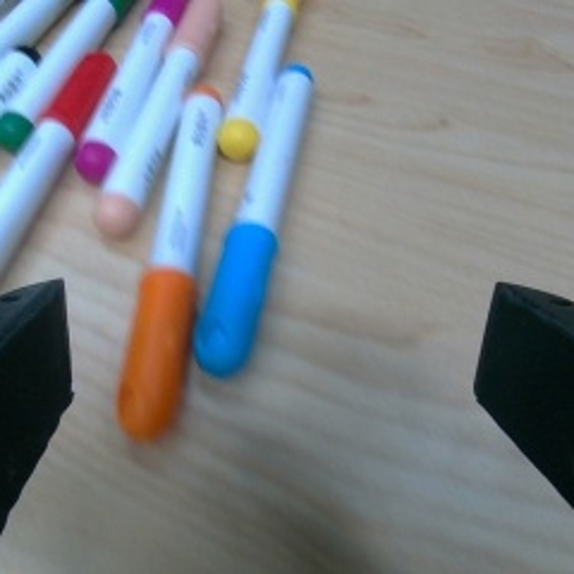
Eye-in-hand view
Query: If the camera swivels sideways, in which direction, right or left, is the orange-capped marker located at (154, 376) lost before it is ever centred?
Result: Right.
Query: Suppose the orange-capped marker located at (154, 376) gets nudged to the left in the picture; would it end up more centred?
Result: No.
